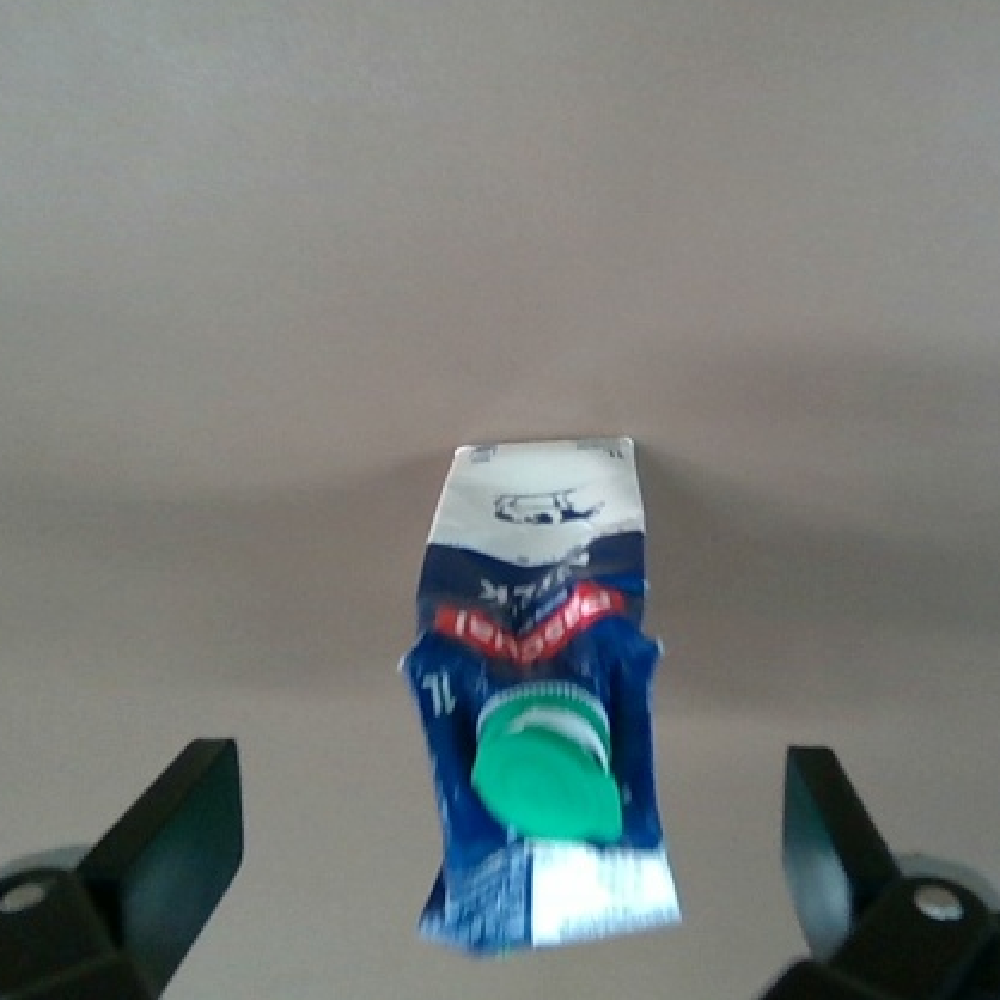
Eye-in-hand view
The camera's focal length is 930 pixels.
<question>Could you tell me the width of the milk (centimeters)?</question>
<answer>6 cm</answer>
<question>The milk at (537, 671) to the green cap at (541, 778), how far (centimeters)?</question>
<answer>3 cm</answer>
<question>Estimate the distance from the camera to the milk. Measure in centimeters.</question>
<answer>23 cm</answer>
<question>Depth to the green cap, please. Measure in centimeters.</question>
<answer>21 cm</answer>
